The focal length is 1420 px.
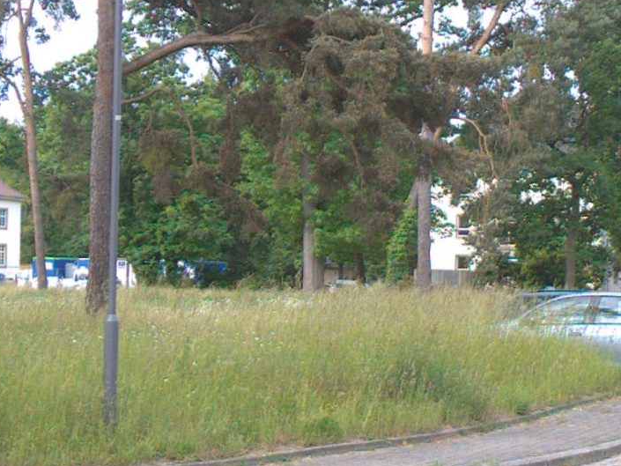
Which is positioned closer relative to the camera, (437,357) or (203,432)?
(203,432)

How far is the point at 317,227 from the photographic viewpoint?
73.0m

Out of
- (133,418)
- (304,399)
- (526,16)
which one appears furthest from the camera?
(526,16)

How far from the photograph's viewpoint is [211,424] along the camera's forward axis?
39.2 ft

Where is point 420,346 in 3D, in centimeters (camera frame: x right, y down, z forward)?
(112, 111, 1452)

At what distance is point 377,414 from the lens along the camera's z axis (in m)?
13.4

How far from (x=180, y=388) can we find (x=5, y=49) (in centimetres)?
6798

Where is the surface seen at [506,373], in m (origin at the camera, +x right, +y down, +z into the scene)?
(2.31, 1.59, 16.76)

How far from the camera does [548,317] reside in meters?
18.3

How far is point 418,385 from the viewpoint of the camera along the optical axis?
47.7 ft

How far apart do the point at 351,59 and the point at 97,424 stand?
12.3 metres

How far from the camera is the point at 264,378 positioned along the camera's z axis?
13032 millimetres

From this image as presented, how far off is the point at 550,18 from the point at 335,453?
60.3m

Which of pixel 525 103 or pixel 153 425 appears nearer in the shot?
pixel 153 425

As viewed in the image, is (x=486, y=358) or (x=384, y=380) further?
(x=486, y=358)

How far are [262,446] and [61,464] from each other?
85.7 inches

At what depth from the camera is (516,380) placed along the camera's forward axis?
16.8 meters

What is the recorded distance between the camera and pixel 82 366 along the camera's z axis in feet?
44.4

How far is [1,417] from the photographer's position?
10.6 m

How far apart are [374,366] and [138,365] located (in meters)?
2.40

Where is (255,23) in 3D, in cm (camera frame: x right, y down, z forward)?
(-100, -358, 2564)

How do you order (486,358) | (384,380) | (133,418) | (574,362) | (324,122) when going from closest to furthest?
(133,418) → (384,380) → (486,358) → (574,362) → (324,122)

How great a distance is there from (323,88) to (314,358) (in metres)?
9.79
